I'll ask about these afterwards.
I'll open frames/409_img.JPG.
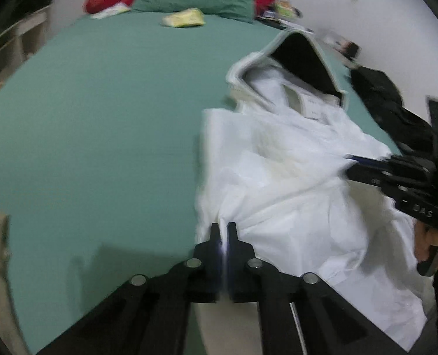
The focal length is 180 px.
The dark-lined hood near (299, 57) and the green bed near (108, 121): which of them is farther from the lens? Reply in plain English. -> The farther one is the dark-lined hood.
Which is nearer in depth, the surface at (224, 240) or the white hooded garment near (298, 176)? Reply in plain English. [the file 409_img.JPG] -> The nearer one is the surface at (224, 240).
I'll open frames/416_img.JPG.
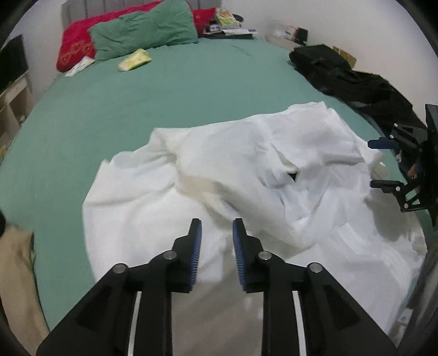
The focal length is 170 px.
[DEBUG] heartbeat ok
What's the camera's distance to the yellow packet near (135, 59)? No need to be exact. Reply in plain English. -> Approximately 44 cm.
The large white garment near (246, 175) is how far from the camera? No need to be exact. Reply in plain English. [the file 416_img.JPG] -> 15 cm from the camera.
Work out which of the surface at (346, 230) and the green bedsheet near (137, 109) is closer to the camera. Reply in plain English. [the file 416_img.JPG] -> Pretty sure it's the surface at (346, 230).
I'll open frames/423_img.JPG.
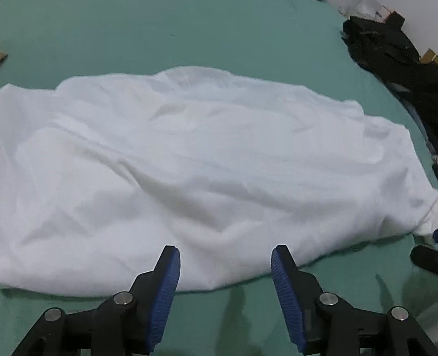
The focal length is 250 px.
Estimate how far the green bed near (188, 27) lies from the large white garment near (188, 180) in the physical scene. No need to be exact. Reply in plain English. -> approx 34 cm
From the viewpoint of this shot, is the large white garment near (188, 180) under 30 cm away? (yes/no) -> yes
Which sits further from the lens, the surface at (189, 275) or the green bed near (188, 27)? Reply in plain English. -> The green bed near (188, 27) lies farther out.
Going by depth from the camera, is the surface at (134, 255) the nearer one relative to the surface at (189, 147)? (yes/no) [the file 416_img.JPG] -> yes
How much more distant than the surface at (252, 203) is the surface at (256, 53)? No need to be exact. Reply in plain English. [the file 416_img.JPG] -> 43 cm, approximately.
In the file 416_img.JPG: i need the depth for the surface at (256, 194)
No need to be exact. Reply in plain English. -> Looks like 14 cm.
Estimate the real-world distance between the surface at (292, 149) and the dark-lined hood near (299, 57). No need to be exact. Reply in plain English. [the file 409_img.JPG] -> ~19 cm
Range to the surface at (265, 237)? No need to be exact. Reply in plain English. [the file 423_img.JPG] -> Estimated at 18 cm.
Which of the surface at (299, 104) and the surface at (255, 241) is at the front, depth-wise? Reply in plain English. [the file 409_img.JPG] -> That would be the surface at (255, 241).
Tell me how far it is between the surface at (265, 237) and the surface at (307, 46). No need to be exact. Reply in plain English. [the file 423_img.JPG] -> 48 cm or so.
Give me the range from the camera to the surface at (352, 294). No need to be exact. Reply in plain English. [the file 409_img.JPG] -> Maybe 11 cm.
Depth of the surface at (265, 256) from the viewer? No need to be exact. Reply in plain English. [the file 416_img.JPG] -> 8 cm from the camera.
